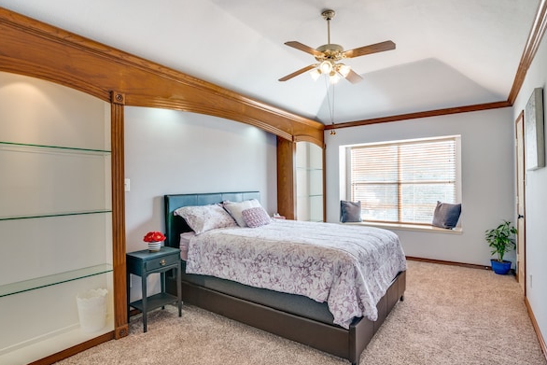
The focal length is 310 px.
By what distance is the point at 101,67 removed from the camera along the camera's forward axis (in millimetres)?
2704

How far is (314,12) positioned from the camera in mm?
2955

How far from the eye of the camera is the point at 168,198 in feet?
11.7

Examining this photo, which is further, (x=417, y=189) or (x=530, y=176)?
(x=417, y=189)

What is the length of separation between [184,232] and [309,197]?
2932mm

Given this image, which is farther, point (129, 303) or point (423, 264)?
point (423, 264)

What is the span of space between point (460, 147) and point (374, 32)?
278 centimetres

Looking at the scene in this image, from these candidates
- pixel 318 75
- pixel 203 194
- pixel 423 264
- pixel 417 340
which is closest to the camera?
pixel 417 340

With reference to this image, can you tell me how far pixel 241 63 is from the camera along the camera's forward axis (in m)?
3.77

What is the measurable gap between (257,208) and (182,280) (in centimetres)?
124

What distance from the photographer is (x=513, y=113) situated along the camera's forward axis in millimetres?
4294

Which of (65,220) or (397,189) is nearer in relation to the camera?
(65,220)

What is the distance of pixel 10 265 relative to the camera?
2414 millimetres

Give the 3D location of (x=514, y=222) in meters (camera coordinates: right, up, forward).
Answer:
(3.44, -0.57, 4.36)

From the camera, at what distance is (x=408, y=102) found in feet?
16.4

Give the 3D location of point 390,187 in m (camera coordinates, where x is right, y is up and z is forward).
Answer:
(2.22, -0.09, 5.84)

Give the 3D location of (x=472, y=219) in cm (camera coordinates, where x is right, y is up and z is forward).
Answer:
(305, -57, 469)

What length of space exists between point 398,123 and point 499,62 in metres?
2.12

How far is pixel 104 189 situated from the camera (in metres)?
2.77

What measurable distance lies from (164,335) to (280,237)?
133 cm

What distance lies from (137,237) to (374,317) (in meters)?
2.49

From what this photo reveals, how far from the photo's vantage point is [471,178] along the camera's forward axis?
4702mm

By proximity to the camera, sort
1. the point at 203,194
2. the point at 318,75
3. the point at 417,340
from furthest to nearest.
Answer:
the point at 203,194
the point at 318,75
the point at 417,340
